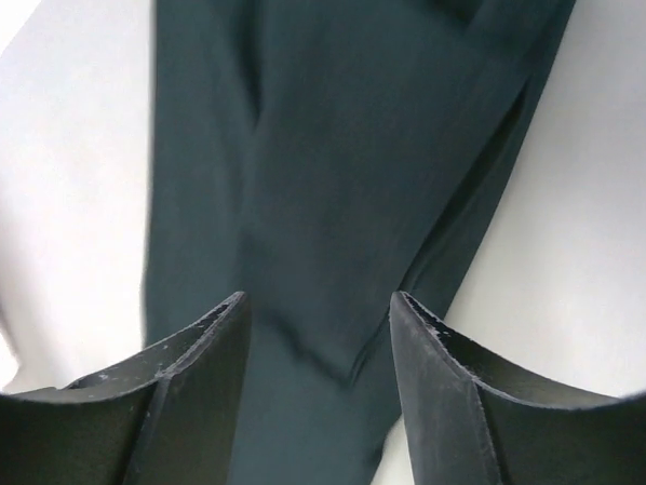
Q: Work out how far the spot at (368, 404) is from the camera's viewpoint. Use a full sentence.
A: Measured from the camera, the spot at (368, 404) is 25.6 cm away.
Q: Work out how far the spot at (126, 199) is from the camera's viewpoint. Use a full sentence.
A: Measured from the camera, the spot at (126, 199) is 35.8 cm away.
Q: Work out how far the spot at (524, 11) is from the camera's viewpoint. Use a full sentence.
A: Measured from the camera, the spot at (524, 11) is 15.7 cm away.
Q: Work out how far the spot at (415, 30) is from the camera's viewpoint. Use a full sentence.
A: Measured from the camera, the spot at (415, 30) is 17.9 cm away.
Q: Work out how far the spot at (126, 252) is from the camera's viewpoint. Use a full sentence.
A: Measured from the camera, the spot at (126, 252) is 37.9 cm away.
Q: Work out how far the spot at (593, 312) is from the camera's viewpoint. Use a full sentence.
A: Measured from the camera, the spot at (593, 312) is 18.0 cm away.
